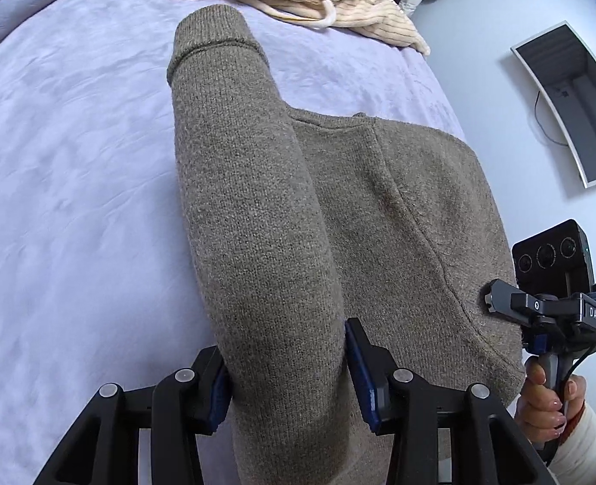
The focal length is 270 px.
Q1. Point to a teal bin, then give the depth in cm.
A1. teal bin not visible

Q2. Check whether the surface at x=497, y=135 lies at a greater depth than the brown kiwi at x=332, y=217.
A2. not in this picture

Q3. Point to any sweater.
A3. x=274, y=229

